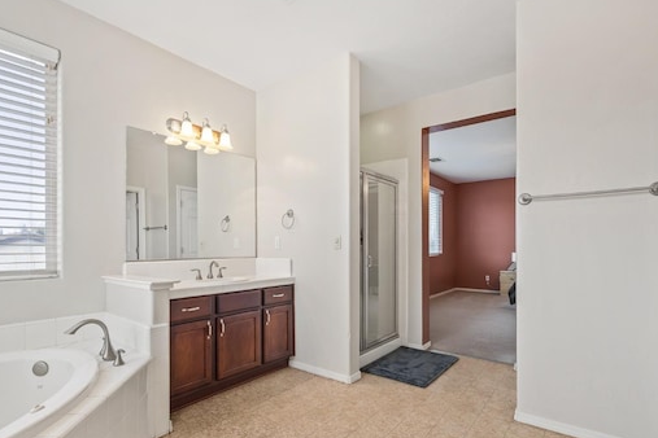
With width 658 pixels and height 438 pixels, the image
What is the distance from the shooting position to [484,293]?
8.12 meters

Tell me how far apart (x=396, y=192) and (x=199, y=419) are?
2.87 metres

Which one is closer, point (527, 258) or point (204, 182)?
point (527, 258)

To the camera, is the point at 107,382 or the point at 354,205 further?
the point at 354,205

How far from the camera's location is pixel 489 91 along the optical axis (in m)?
3.51

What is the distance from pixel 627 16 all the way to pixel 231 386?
3427 millimetres

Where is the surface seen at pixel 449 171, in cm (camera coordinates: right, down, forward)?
(248, -95, 770)

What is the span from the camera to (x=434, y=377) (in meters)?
2.99

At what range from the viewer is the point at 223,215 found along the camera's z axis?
333 centimetres

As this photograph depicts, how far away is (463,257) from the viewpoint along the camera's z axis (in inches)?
344

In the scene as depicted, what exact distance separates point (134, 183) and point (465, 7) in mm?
2592

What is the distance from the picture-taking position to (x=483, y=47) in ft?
9.77

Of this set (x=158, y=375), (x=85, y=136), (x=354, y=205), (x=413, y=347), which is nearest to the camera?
(x=158, y=375)

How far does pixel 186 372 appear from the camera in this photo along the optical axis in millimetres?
2374

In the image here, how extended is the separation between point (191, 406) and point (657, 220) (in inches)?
117

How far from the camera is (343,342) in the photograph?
2.92 meters

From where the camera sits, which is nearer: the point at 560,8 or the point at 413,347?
the point at 560,8

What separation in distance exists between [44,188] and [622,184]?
133 inches

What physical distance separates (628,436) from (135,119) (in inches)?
145

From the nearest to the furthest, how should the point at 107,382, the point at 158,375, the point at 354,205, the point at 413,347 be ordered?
the point at 107,382 < the point at 158,375 < the point at 354,205 < the point at 413,347

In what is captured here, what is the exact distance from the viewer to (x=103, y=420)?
4.86ft

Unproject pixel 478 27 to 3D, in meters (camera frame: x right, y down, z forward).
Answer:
(1.06, -1.35, 2.72)

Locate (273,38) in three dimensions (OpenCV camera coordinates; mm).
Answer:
(-425, -1349, 2806)
